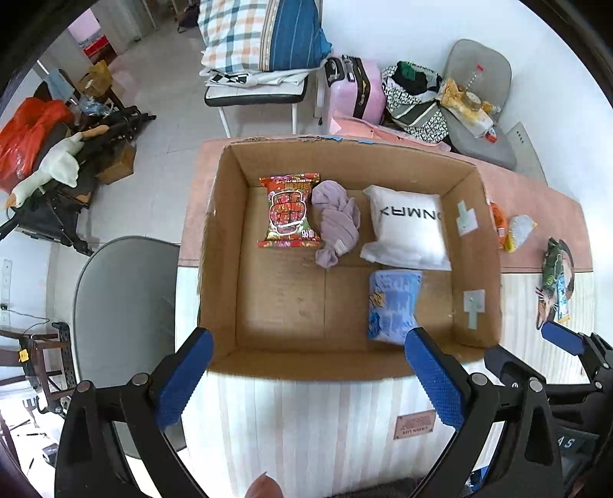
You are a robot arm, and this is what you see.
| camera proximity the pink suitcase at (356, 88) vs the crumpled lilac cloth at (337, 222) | The crumpled lilac cloth. |
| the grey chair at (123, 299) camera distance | 10.1in. |
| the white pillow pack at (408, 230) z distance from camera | 10.8in. |
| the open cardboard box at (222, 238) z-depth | 10.2in. |
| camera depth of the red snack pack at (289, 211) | 11.6in. |
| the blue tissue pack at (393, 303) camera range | 10.9in. |
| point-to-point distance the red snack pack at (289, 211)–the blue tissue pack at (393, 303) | 6.9in. |
